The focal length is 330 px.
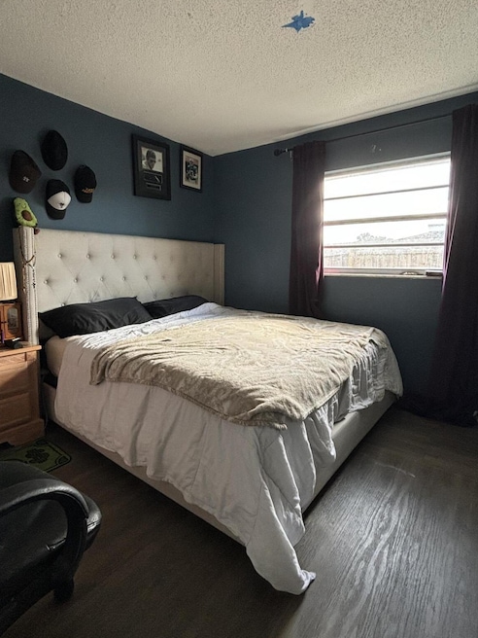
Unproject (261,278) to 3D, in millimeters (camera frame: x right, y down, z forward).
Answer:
(255, -477, 3680)

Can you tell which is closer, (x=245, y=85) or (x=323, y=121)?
(x=245, y=85)

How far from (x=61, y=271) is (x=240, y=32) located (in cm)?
203

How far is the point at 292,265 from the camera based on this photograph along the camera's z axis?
3.30m

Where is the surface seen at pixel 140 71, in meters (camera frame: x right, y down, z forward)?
(-0.67, -1.68, 2.09)

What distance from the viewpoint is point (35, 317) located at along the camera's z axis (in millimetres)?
2214

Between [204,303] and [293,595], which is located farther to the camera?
[204,303]

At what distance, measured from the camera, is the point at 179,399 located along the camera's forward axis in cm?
149

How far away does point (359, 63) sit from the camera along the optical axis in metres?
2.00

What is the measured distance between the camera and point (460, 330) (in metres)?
2.52

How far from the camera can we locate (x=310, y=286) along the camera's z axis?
10.5 feet

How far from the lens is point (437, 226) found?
2.66 m

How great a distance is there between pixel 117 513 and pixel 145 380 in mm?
656

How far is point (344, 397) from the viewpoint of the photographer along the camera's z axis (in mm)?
1847

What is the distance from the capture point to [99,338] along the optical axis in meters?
2.19

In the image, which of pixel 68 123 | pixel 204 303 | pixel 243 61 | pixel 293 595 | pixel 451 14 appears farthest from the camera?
pixel 204 303

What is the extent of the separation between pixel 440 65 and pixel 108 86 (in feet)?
7.46

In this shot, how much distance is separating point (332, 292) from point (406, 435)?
1.37 meters

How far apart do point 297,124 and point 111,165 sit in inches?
69.7

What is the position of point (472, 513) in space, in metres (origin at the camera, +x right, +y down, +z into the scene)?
(1.15, 0.94, 1.70)

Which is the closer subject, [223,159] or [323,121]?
[323,121]

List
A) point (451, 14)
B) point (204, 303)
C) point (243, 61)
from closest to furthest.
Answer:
point (451, 14)
point (243, 61)
point (204, 303)

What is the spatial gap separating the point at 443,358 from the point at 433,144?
1697 mm
